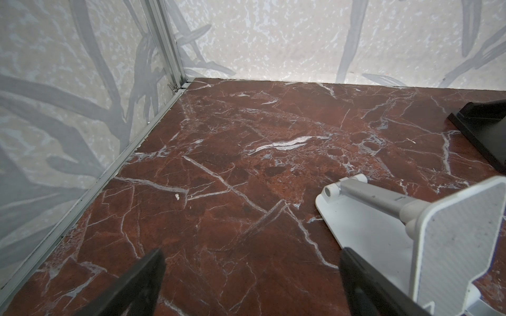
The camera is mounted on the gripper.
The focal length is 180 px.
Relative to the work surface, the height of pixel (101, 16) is 13 cm.
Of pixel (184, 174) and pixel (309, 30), pixel (309, 30) is higher.
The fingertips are 8 cm off the work surface.
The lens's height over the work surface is 18 cm.
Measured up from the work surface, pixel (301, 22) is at 9 cm.
